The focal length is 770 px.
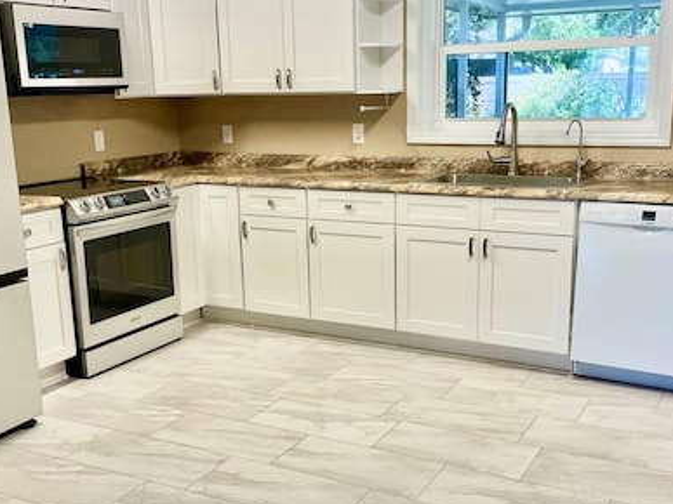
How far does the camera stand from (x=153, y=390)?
376 cm

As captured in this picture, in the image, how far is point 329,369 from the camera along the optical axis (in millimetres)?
4010

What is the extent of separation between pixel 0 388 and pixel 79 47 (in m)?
1.86

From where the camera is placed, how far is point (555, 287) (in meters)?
3.76

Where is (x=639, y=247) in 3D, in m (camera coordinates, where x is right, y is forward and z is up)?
(1.37, 3.50, 0.02)

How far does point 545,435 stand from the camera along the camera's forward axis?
10.5 feet

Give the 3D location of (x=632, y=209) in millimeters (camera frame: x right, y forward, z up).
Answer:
(1329, 3488, 190)

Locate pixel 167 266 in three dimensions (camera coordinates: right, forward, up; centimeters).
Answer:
(-97, 439, -9)

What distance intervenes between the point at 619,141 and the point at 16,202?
296cm

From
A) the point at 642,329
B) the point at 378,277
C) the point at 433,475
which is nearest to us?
the point at 433,475

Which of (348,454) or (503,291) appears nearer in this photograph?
(348,454)

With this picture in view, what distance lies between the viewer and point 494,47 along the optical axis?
4371 millimetres

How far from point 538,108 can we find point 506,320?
4.10 feet

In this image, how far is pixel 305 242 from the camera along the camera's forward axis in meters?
4.41

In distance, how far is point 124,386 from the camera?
381 cm

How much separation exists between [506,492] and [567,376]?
125 centimetres

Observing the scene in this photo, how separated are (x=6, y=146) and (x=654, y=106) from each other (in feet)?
10.2

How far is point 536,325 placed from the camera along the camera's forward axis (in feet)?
12.6

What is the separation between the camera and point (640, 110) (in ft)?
13.4

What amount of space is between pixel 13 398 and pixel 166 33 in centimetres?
240

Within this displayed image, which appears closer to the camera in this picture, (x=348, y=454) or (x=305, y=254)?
(x=348, y=454)

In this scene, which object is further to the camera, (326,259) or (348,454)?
(326,259)

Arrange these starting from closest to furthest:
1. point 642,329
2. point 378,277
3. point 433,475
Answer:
1. point 433,475
2. point 642,329
3. point 378,277
